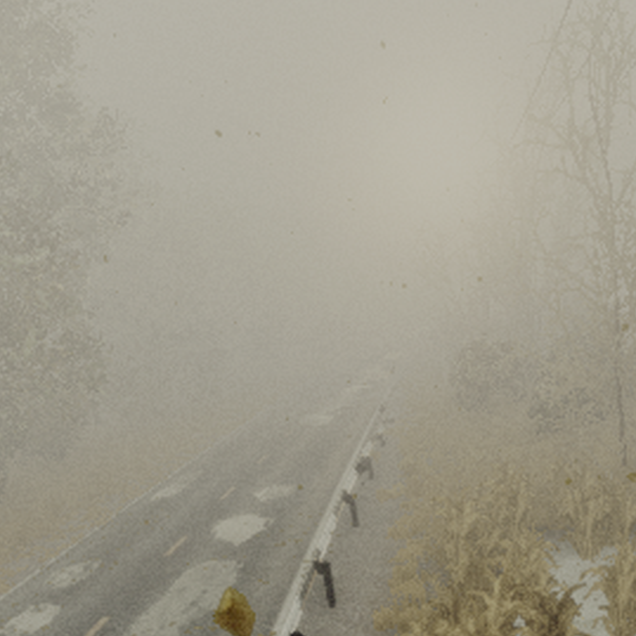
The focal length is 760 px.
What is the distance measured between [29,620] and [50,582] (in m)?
2.41

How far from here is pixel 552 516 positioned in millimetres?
16833

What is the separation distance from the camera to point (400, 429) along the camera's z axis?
31.4 meters

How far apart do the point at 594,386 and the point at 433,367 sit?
1317 inches

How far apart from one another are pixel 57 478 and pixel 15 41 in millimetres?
16484

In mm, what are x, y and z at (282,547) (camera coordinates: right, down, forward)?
(-830, 5403, 16964)

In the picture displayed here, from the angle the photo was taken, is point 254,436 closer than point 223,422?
Yes

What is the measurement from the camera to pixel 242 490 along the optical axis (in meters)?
23.3

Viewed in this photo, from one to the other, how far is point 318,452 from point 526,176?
58.3 ft

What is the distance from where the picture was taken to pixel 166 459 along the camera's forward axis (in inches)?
1295

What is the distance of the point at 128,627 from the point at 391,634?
4998mm

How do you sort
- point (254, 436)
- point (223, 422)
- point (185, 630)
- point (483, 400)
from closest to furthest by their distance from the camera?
point (185, 630), point (483, 400), point (254, 436), point (223, 422)

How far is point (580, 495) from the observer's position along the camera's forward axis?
14.9 meters

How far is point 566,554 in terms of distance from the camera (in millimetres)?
14994

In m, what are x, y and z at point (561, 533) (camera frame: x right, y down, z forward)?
(5.44, 4.84, 16.22)

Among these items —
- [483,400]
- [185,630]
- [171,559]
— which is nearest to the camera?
[185,630]

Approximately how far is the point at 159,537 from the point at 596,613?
1142 cm

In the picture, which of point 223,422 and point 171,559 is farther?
point 223,422

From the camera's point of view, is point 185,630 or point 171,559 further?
point 171,559
